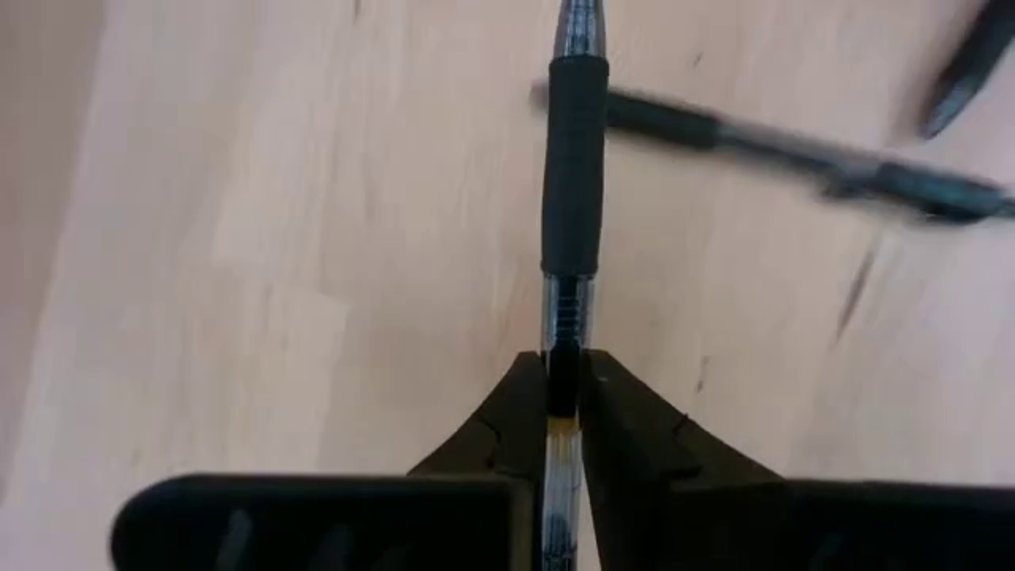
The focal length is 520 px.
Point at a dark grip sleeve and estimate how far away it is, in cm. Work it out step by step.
Pixel: (579, 72)
Edge pixels: (569, 275), (579, 55)
Size in the image = sqrt((579 - 569)^2 + (275 - 55)^2) = 220 px
True size ≈ 3.8 cm
Distance from the camera = focal length * true size / size in the image = 520 * 3.8 / 220 = 9.0 cm
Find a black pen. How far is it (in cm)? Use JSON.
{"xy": [963, 78], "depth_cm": 14.0}
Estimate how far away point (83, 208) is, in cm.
15.5
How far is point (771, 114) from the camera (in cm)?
14.9
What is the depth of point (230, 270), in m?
0.15
